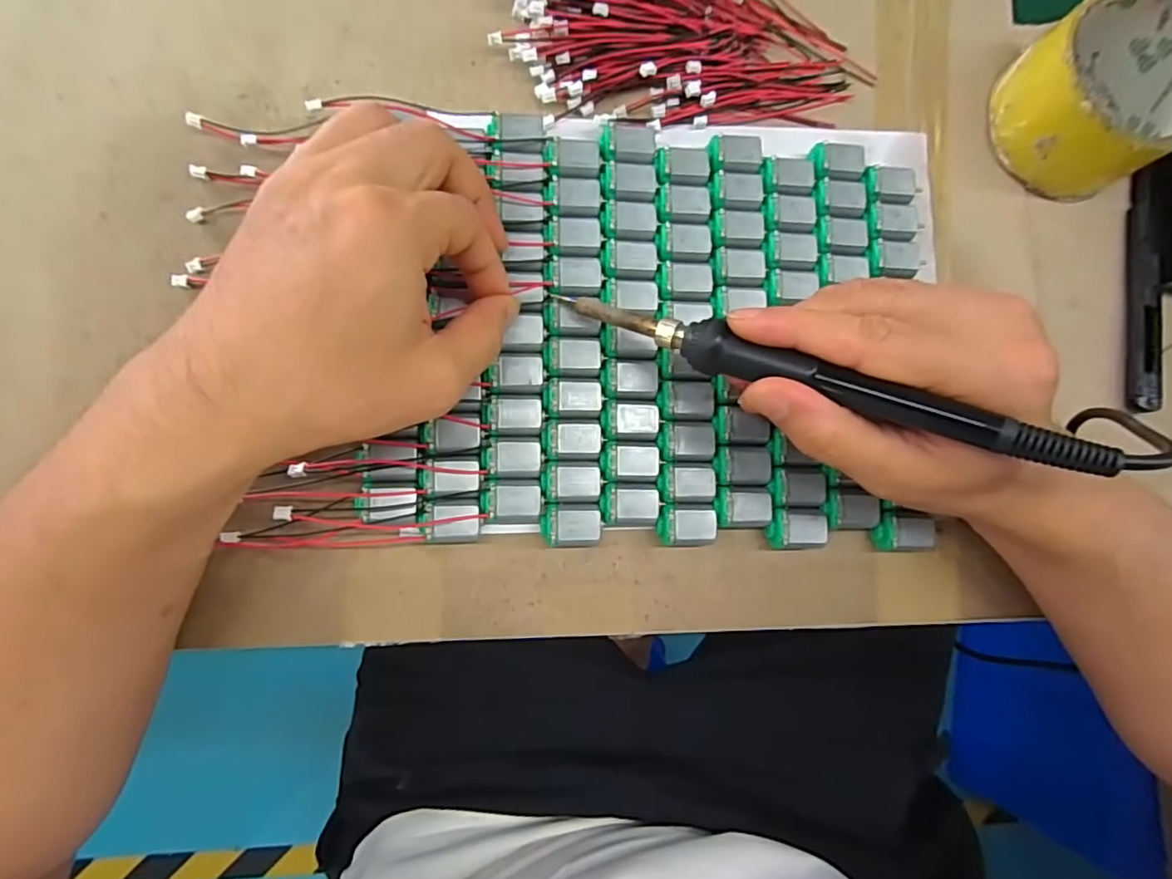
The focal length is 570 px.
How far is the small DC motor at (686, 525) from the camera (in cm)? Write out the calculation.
Opposite edges: (655, 525), (717, 526)
True span: about 2.9 cm
Span in pixels = sqrt((717 - 655)^2 + (526 - 525)^2) = 62 px
Depth = focal length * true span / span in pixels = 570 * 2.9 / 62 = 26.7 cm
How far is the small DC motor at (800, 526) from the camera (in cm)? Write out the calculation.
Opposite edges: (765, 530), (828, 530)
True span: about 3.1 cm
Span in pixels = 828 - 765 = 63 px
Depth = focal length * true span / span in pixels = 570 * 3.1 / 63 = 28.0 cm
